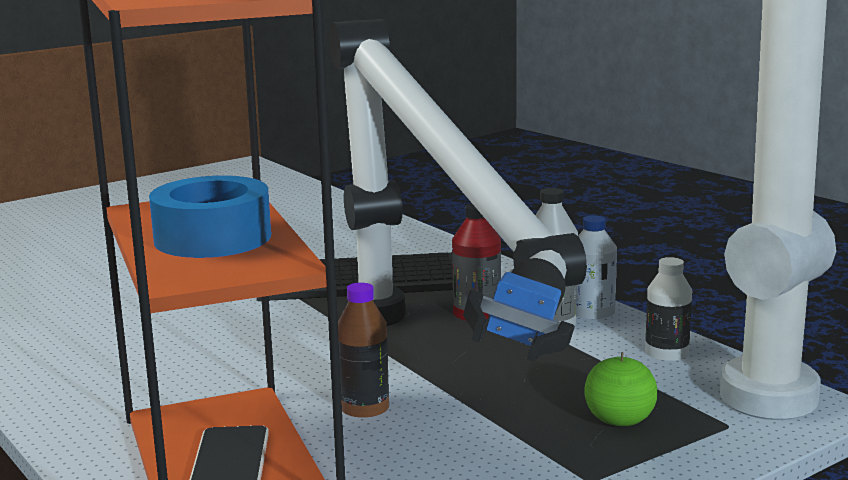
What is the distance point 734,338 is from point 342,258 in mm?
2042

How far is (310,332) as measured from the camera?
62.94 inches

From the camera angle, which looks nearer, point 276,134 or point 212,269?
point 212,269

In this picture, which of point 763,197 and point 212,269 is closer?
point 212,269

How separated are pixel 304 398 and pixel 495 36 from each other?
4.666 m

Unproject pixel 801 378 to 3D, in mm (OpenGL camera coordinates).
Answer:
(431, -158, -1354)

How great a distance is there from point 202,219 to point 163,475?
236 mm

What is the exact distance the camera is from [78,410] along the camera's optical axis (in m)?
1.394

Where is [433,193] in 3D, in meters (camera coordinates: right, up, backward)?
(0.040, 0.198, -5.051)

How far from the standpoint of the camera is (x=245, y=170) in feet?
7.821

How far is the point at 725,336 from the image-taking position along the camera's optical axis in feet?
11.708

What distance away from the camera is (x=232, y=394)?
54.92 inches

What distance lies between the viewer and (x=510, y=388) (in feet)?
4.673

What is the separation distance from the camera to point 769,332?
132.4cm

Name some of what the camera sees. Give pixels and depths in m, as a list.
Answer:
- bottle [363,354]: 1.336 m

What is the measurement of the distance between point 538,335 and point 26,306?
2.781ft

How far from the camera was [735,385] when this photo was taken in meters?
1.348

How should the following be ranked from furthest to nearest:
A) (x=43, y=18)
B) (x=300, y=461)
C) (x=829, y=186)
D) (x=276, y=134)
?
(x=276, y=134), (x=829, y=186), (x=43, y=18), (x=300, y=461)
